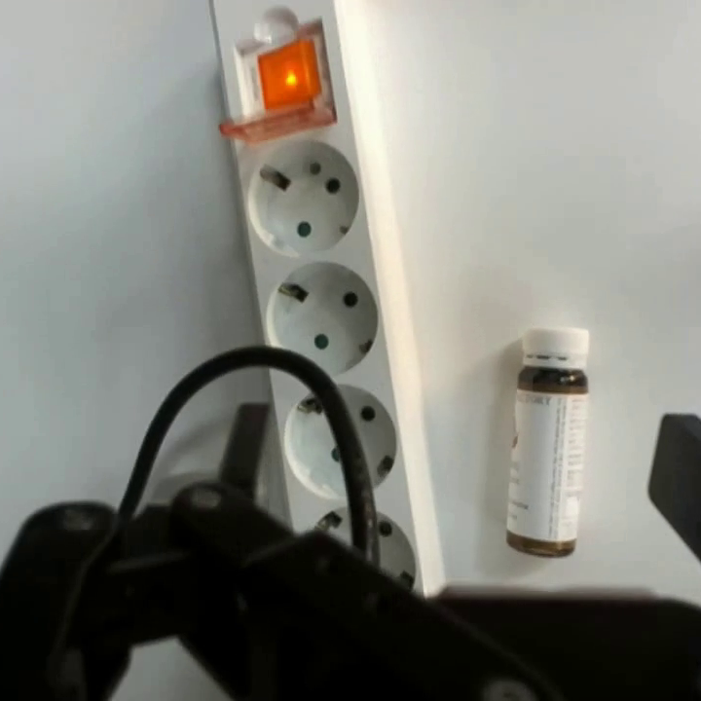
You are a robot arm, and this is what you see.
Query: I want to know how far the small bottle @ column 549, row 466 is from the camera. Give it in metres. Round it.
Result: 0.25 m, roughly.
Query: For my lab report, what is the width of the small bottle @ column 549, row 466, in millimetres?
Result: 25 mm wide.
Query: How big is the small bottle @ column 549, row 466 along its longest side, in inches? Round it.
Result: Estimated 3 in.
